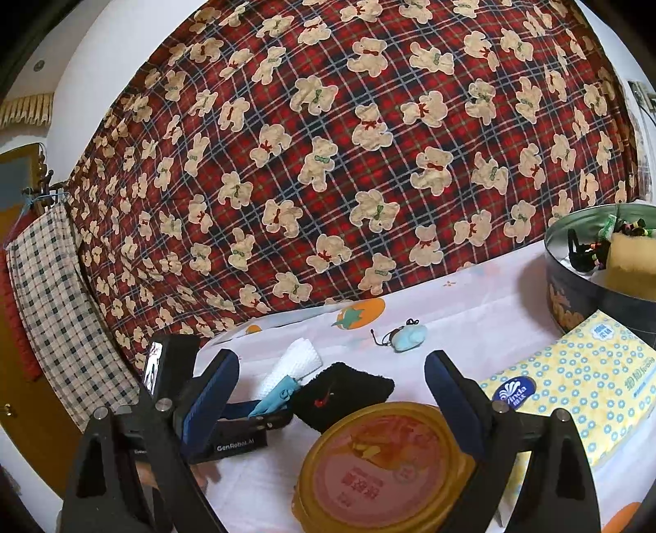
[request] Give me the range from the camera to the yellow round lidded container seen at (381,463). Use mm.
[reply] The yellow round lidded container seen at (381,463) sits about 110 mm away.
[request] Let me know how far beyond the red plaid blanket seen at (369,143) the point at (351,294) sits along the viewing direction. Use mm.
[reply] Roughly 123 mm farther from the camera.
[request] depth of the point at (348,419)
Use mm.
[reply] It's 150 mm away.
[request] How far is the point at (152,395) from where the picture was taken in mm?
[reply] The depth is 134 mm.
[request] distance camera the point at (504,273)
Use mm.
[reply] Estimated at 317 mm.
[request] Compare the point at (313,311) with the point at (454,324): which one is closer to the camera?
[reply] Should be the point at (454,324).
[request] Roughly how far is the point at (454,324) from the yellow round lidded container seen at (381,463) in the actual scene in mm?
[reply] About 213 mm apart.
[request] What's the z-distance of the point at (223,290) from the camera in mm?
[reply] 500 mm from the camera.
